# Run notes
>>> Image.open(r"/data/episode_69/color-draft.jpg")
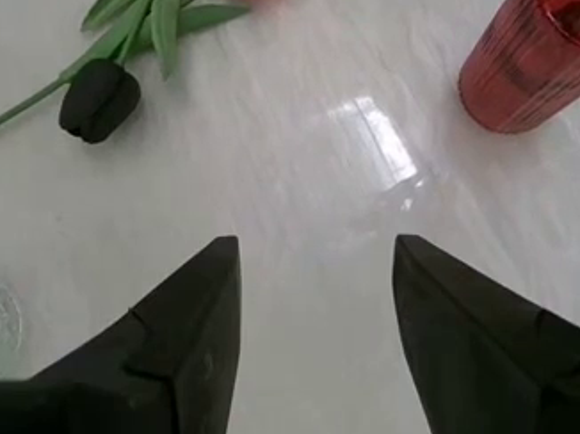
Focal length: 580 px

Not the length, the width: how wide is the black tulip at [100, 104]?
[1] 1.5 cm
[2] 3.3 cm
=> [2]
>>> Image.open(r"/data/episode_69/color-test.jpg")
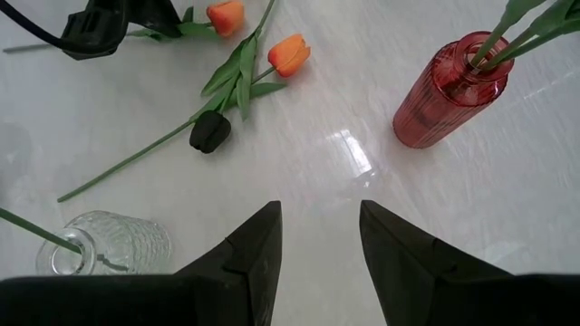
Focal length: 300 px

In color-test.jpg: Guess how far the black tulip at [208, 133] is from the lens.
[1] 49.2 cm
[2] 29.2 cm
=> [2]
